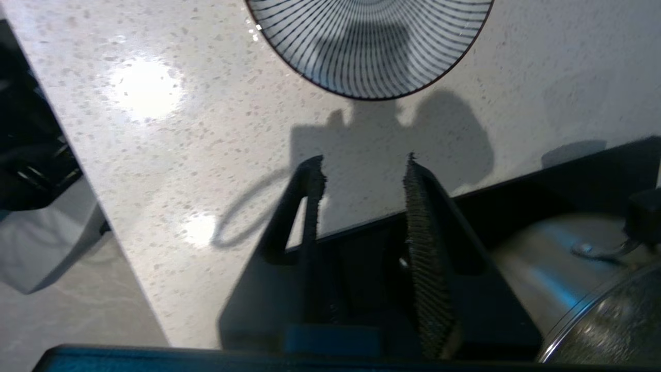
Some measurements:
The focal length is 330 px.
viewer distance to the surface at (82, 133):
21.4 cm
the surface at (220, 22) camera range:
21.2 cm
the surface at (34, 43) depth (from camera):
19.1 cm
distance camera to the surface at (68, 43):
19.5 cm
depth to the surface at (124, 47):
20.2 cm
